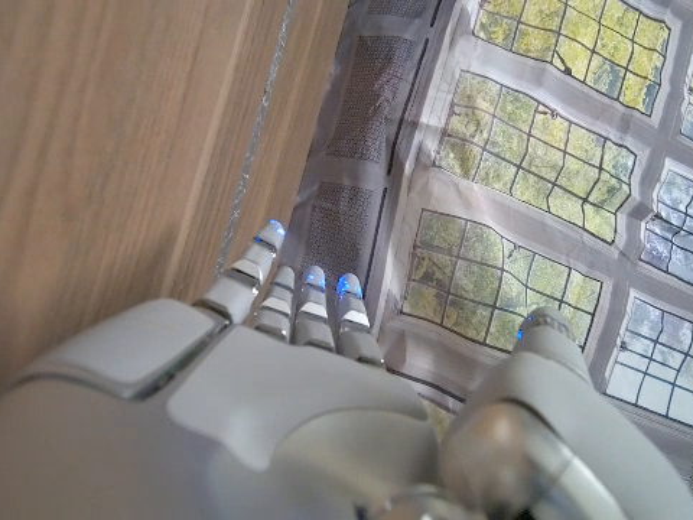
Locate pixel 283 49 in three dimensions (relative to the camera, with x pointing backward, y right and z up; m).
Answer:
(-0.325, -0.062, 0.191)

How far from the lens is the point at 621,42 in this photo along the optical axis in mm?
564

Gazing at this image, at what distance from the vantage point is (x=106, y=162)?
0.141 m

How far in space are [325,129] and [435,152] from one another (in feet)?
0.639

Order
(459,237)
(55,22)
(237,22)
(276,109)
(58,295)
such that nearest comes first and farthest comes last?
(55,22) < (58,295) < (237,22) < (276,109) < (459,237)

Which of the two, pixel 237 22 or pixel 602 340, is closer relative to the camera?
pixel 237 22

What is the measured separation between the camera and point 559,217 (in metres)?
0.528

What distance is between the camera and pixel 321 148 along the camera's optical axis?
568mm

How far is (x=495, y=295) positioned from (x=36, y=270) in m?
0.498

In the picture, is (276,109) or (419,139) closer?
(276,109)

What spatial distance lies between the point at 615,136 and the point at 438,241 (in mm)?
366

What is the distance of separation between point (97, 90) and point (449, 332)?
19.47 inches

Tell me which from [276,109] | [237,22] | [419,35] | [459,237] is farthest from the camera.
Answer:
[419,35]

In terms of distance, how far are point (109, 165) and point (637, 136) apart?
0.758 meters

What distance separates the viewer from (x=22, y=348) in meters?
0.122

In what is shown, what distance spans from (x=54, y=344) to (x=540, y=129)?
2.094 ft

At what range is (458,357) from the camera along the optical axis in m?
0.506

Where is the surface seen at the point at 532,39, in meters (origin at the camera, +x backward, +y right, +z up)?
(-0.547, 0.312, 0.341)

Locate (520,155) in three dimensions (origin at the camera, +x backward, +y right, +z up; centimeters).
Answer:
(-52.0, 28.2, 15.5)

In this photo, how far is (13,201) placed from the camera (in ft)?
0.351

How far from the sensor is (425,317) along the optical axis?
53.4 centimetres

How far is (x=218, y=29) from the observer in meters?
0.203

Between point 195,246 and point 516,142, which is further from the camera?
point 516,142
